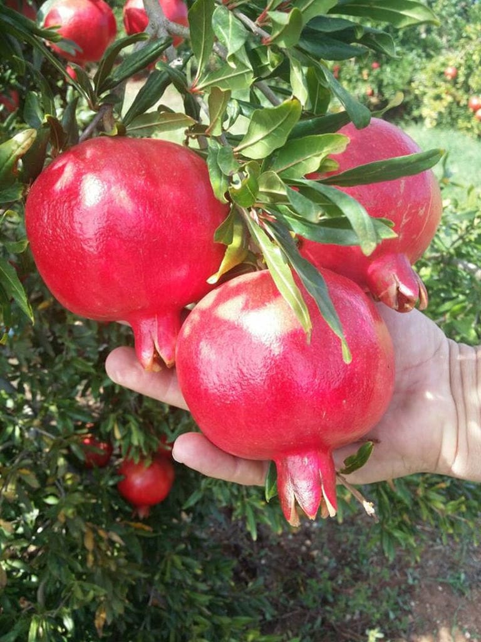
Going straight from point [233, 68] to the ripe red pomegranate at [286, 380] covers 14 centimetres.
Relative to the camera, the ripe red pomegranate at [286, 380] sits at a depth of 42 centimetres.
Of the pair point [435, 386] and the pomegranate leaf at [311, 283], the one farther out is point [435, 386].
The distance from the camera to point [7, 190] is 45 centimetres.
